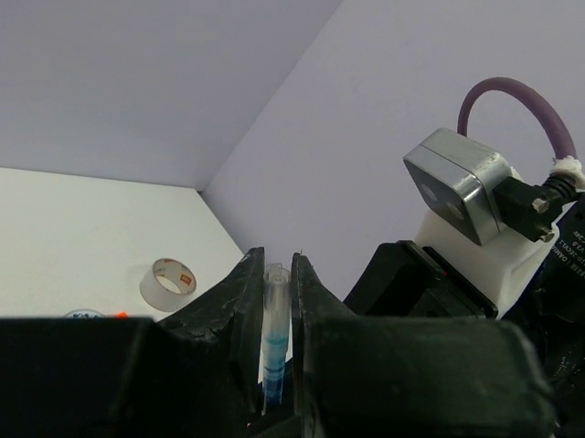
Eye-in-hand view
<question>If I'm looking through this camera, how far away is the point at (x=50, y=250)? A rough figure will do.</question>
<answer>499 millimeters or so.</answer>
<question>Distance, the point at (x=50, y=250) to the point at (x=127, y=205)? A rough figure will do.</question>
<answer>It comes to 185 millimeters.</answer>
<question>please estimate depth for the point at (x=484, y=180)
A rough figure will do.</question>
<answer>The camera is 139 millimeters from the point at (x=484, y=180).</answer>
